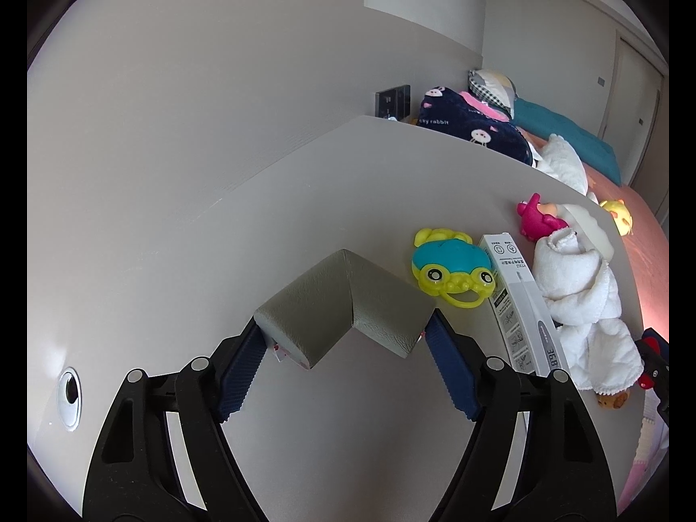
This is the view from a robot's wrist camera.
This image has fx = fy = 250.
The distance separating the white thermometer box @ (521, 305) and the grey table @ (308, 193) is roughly 205 mm.
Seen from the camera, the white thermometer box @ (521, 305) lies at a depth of 119 mm.
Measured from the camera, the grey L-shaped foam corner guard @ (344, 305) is 98 mm away.
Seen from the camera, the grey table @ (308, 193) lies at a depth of 236 mm.
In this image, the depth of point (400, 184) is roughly 243 mm.
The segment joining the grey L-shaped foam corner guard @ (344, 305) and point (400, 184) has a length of 181 mm.
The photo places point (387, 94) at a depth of 426 mm.
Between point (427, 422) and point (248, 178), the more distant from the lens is point (248, 178).
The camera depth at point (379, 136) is 331 mm.
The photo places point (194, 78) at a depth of 144 mm.
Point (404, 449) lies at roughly 96 mm from the camera.
